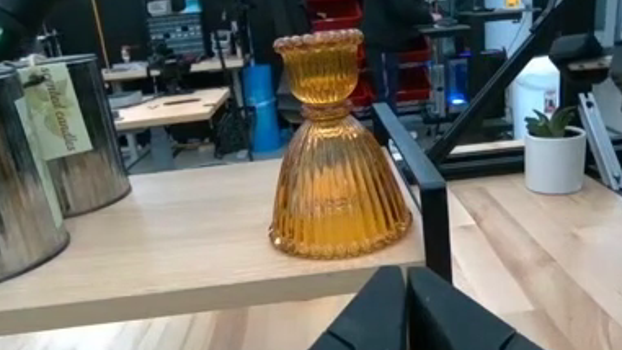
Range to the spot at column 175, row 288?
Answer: The spot at column 175, row 288 lies at roughly 0.215 m from the camera.
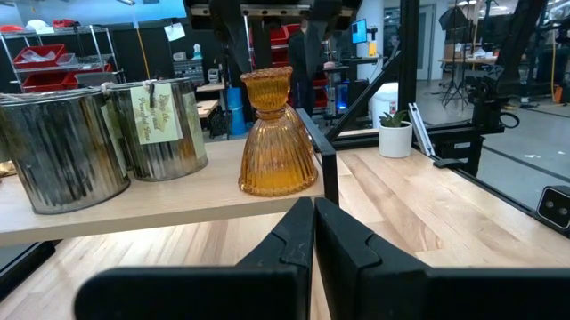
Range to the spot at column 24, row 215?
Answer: The spot at column 24, row 215 lies at roughly 0.234 m from the camera.
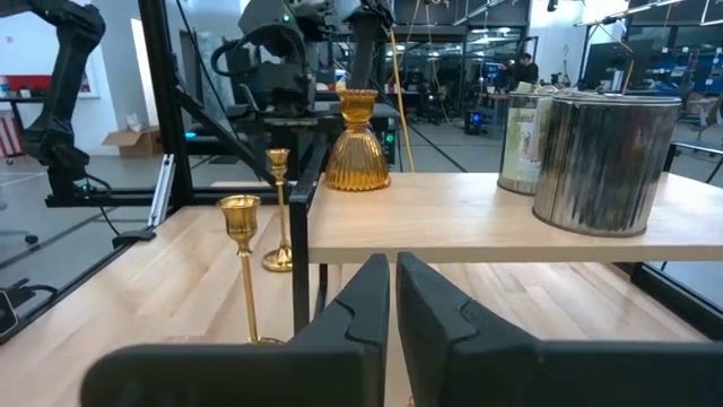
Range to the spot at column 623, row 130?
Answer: The spot at column 623, row 130 lies at roughly 0.233 m from the camera.
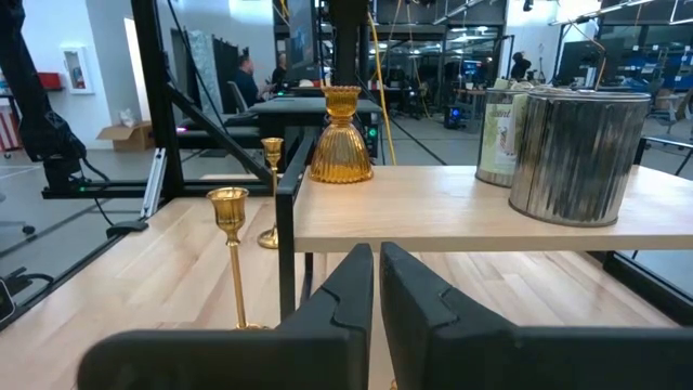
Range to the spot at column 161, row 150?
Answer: The spot at column 161, row 150 lies at roughly 0.706 m from the camera.
